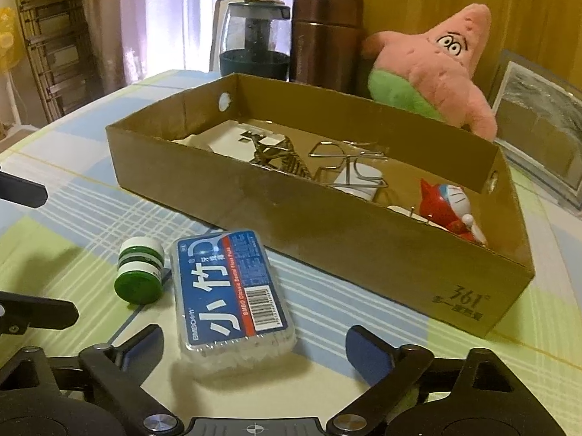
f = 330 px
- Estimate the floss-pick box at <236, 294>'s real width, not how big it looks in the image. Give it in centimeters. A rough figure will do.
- Approx. 6 centimeters
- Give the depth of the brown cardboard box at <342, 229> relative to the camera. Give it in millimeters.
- Approx. 186 millimeters
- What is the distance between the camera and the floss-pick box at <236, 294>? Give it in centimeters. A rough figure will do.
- Approx. 16 centimeters
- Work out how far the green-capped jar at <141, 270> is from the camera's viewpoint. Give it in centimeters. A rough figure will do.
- Approx. 18 centimeters
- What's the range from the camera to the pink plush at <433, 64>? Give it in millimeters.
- Approx. 324 millimeters
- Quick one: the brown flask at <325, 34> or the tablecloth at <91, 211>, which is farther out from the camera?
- The brown flask
